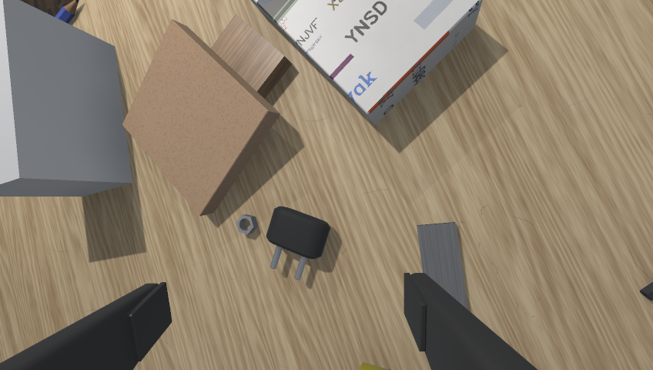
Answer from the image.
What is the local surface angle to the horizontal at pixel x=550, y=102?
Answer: 0°
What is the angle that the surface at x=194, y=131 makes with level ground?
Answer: 9°
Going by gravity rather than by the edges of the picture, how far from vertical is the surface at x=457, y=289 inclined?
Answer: 90°
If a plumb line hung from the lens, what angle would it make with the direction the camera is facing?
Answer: 18°
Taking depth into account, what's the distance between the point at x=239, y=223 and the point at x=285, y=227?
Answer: 4.5 cm
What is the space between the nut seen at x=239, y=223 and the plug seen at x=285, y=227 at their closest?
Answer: 1.4 cm
